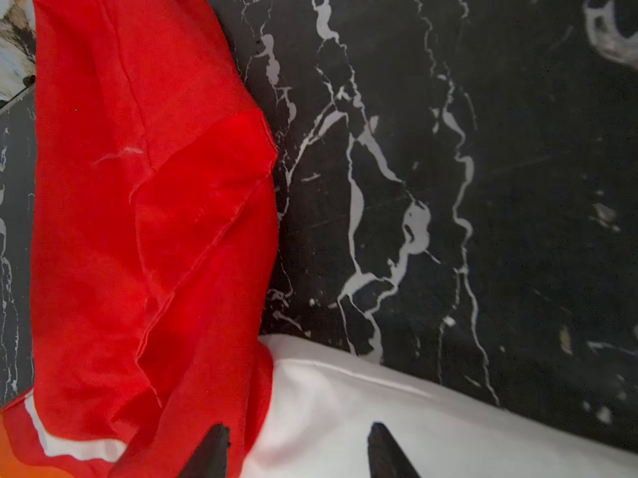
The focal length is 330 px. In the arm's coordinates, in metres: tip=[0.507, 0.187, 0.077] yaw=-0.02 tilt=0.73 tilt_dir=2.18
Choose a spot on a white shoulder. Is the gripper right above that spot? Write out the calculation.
White shoulder: at (351, 402)
Going straight down, the gripper lands at: (355, 393)
Error right in the picture ~ -0.002 m
Error up in the picture ~ -0.004 m
Picture right, in the arm's axes = (cos(yaw), sin(yaw)) = (cos(-0.02), sin(-0.02)) = (1.000, -0.020)
Picture up, in the arm's axes = (-sin(yaw), cos(yaw)) = (0.020, 1.000)
Move = error right * picture right + error up * picture up = -0.002 * (1.000, -0.020) + (-0.004) * (0.020, 1.000) = (-0.002, -0.004) m
Goal = tip + move = (0.507, 0.187) + (-0.002, -0.004) = (0.505, 0.183) m
Length of the move = sqrt((-0.002)**2 + (-0.004)**2) = 0.004 m
Lined up (within 0.02 m)? 0.004 < 0.02, so yes
